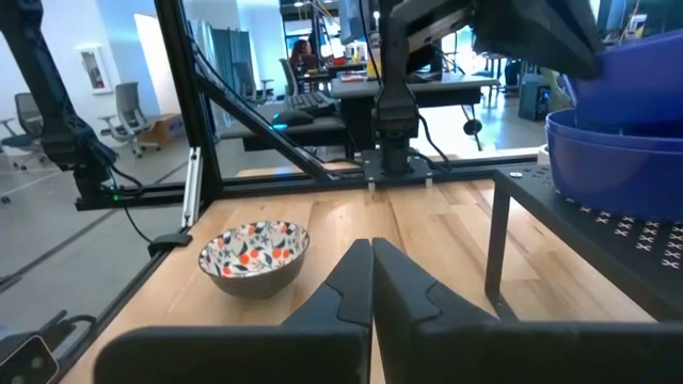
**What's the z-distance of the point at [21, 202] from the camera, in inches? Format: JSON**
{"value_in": 134.7}

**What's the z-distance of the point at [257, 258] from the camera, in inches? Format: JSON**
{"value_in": 16.9}

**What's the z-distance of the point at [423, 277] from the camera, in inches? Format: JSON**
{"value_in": 3.0}

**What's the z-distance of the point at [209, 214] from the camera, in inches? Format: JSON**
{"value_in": 24.2}

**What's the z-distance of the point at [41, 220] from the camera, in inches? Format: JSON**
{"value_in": 116.0}

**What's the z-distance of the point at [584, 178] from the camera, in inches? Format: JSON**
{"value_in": 8.7}

